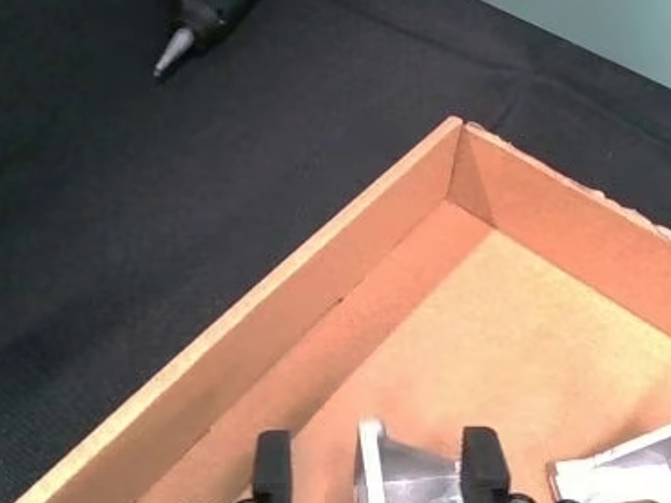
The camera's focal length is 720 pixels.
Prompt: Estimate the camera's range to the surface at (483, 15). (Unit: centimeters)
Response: Roughly 36.0 centimeters

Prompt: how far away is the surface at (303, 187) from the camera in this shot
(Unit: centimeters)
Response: Roughly 28.7 centimeters

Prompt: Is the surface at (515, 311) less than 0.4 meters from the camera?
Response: Yes

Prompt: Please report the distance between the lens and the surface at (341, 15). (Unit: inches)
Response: Roughly 14.0 inches

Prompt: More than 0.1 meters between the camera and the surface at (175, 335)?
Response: Yes

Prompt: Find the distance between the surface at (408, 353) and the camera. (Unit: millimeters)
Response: Roughly 243 millimeters

